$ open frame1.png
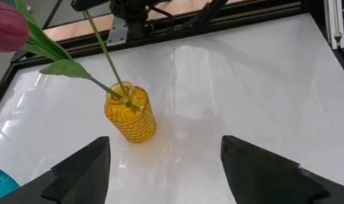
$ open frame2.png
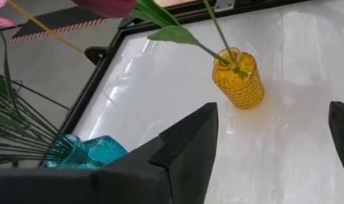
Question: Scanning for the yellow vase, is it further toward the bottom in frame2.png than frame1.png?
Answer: No.

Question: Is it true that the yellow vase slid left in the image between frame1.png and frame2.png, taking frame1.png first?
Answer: No.

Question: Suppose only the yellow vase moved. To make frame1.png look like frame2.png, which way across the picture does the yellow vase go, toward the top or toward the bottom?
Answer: Toward the top.

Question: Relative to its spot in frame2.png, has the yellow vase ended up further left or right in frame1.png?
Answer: Left.

